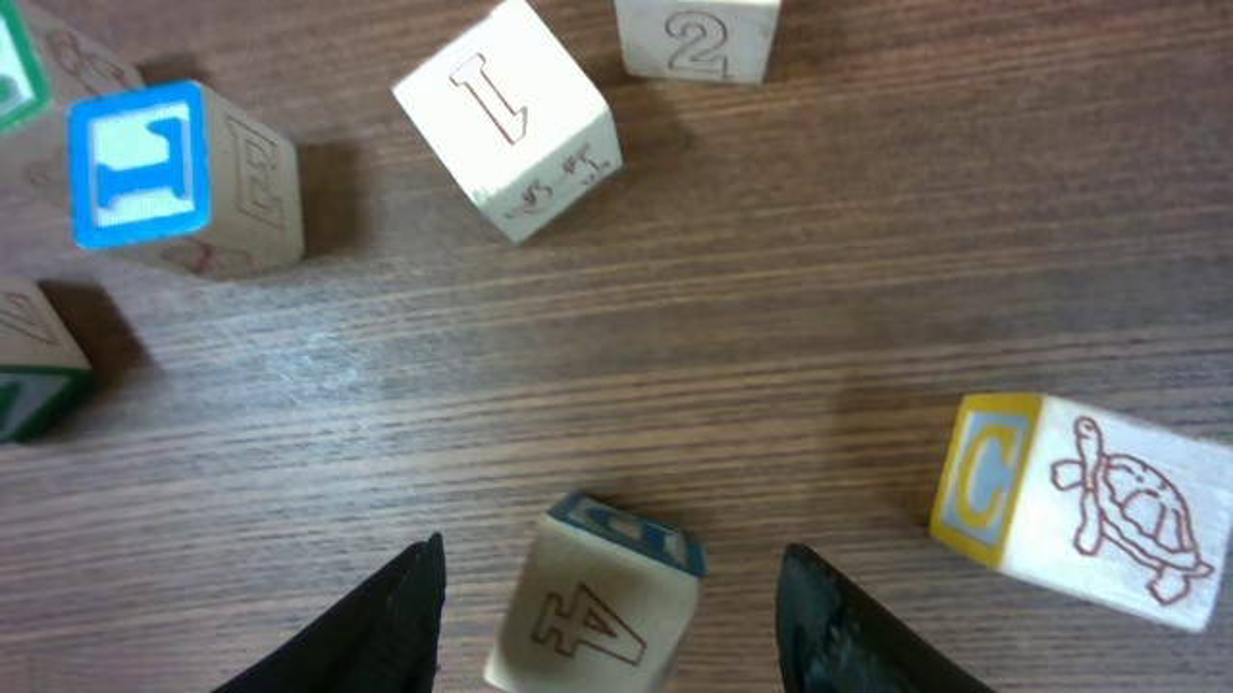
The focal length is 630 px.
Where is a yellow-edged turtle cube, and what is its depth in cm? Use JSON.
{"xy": [1079, 505], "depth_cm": 9.6}
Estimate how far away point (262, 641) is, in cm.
14.1
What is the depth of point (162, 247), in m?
0.125
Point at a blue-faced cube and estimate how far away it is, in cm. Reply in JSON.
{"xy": [183, 178], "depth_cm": 12.1}
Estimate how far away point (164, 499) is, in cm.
14.7
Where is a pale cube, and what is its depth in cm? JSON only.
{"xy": [505, 118], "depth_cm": 11.5}
